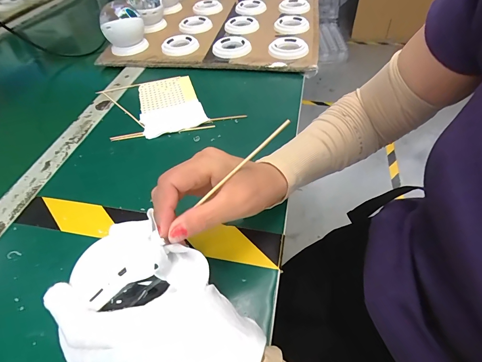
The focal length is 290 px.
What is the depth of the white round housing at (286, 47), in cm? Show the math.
Endpoints: (268, 48), (308, 48)
Physical span ≈ 7.4 cm
Apparent span = 308 − 268 = 40 px
Depth = focal length × physical span / apparent span = 290 × 7.4 / 40 = 53.6 cm
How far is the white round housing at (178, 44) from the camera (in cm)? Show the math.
Endpoints: (161, 48), (198, 42)
Physical span ≈ 7.4 cm
Apparent span = √((198 − 161)² + (48 − 42)²) = 37 px
Depth = focal length × physical span / apparent span = 290 × 7.4 / 37 = 58.0 cm
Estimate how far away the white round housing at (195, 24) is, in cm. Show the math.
Endpoints: (178, 28), (211, 21)
Physical span ≈ 7.6 cm
Apparent span = √((211 − 178)² + (28 − 21)²) = 34 px
Depth = focal length × physical span / apparent span = 290 × 7.6 / 34 = 64.8 cm
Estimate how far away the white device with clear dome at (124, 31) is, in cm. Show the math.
Endpoints: (110, 1), (136, 54)
Physical span ≈ 11.4 cm
Apparent span = √((136 − 110)² + (54 − 1)²) = 59 px
Depth = focal length × physical span / apparent span = 290 × 11.4 / 59 = 56.0 cm
